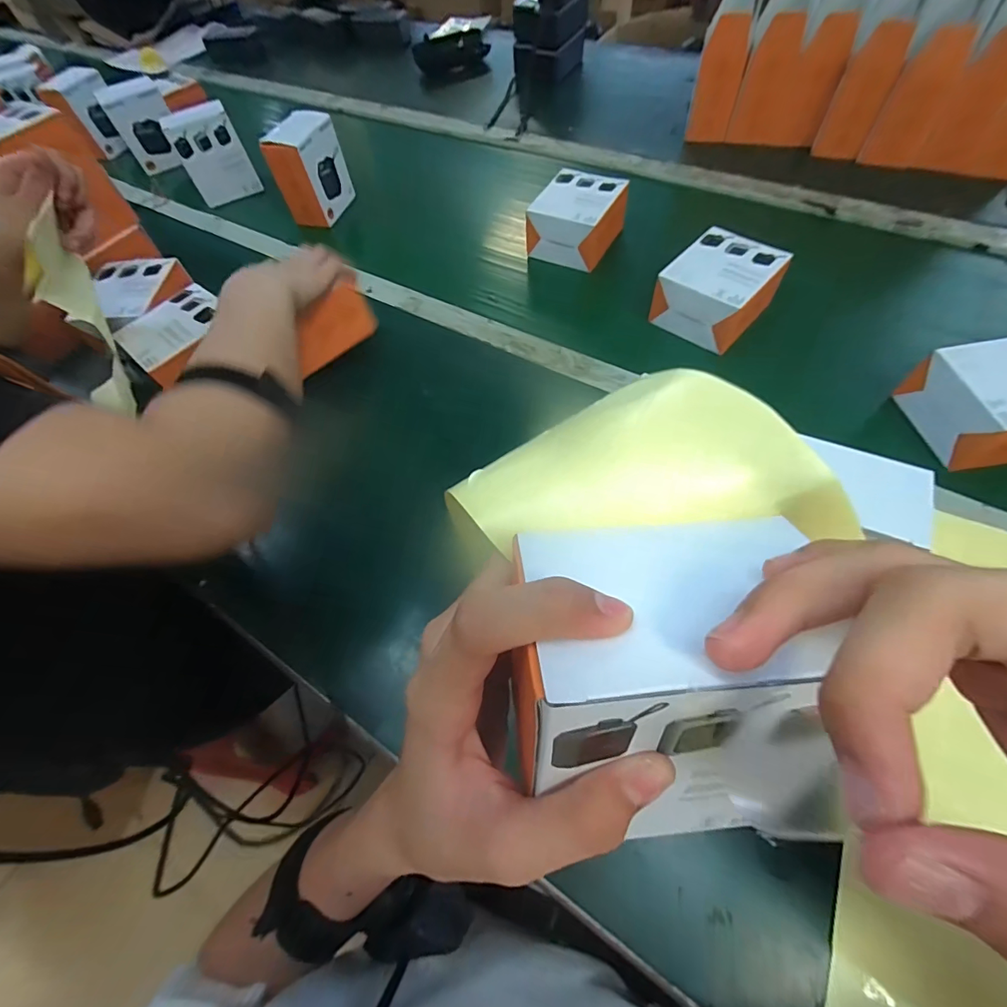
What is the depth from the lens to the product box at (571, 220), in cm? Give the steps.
Edges: (577, 170), (577, 270)
True size across the line of sight ≈ 14.0 cm
Size in pixels = 270 - 170 = 100 px
Focal length ≈ 450 px
Depth = focal length · true size / size in pixels = 450 · 14.0 / 100 = 63.0 cm
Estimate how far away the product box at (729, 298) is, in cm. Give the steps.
Edges: (741, 235), (690, 342)
True size across the line of sight ≈ 14.1 cm
Size in pixels = √((741 - 690)² + (342 - 235)²) = 119 px
Depth = focal length · true size / size in pixels = 450 · 14.1 / 119 = 53.3 cm
